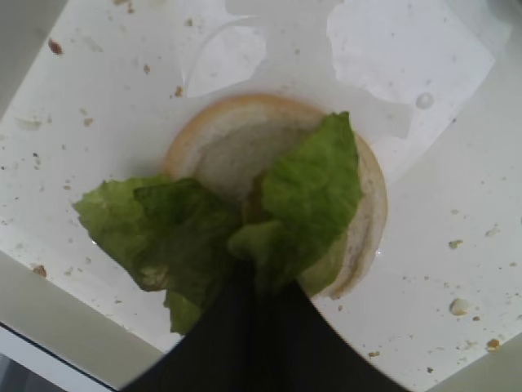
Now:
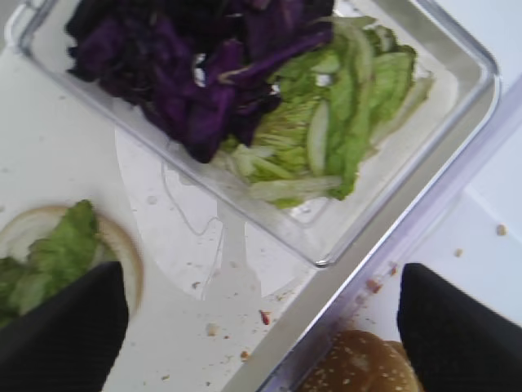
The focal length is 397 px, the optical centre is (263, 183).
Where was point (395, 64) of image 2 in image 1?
out of view
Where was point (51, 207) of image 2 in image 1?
[262, 98]
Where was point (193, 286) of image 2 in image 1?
[447, 244]
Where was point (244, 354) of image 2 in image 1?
[489, 342]
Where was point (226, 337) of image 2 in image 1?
[471, 318]
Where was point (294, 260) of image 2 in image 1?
out of view
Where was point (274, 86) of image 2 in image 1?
out of view
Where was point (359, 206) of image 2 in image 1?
out of view
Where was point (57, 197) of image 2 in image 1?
[270, 81]
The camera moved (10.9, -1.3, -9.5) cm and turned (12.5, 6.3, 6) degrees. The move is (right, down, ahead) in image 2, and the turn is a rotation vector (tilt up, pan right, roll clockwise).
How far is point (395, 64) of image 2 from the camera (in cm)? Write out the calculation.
In image 1: out of view, so can't triangulate
Estimated depth ≈ 22.2 cm
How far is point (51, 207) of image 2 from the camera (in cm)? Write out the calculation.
In image 1: (262, 98)
Lens distortion: small
Without the rotation = (262, 98) rotated by (-12.5, -6.3, -6) degrees = (214, 188)
Disparity in x = 214 - 51 = 163 px
Pixels from centre = 214 - 263 = -49 px
Depth = (focal length · move right - pixels from centre · move ahead) / disparity = (397 · 10.9 - (-49) · (-9.5)) / 163 = (4327.3 - 465.5) / 163 = 3861.8 / 163 = 23.7 cm
